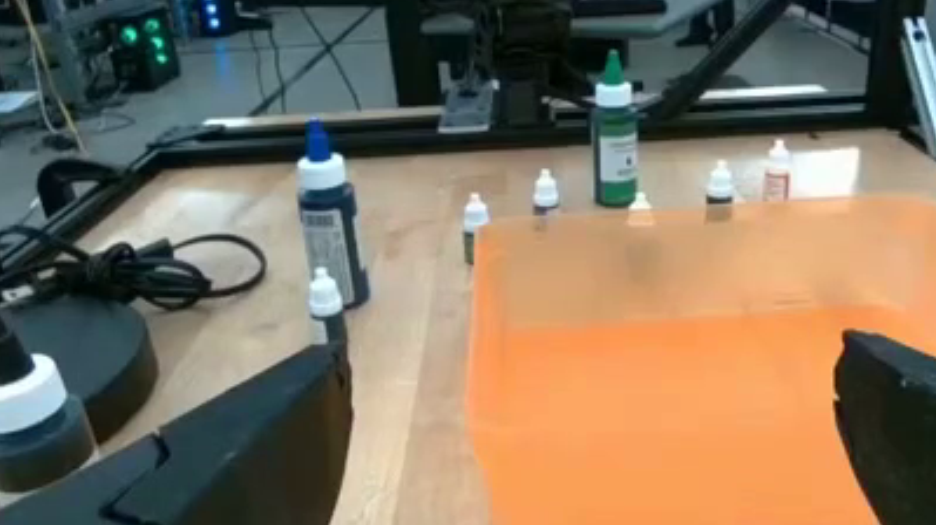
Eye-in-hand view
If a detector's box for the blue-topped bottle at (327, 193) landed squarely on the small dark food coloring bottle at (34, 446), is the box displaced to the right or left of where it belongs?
left

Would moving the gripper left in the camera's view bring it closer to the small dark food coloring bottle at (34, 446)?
yes

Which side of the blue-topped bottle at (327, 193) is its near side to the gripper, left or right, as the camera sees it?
right

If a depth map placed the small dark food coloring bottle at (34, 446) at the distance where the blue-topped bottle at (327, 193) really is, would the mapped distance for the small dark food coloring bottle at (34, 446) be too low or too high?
too high

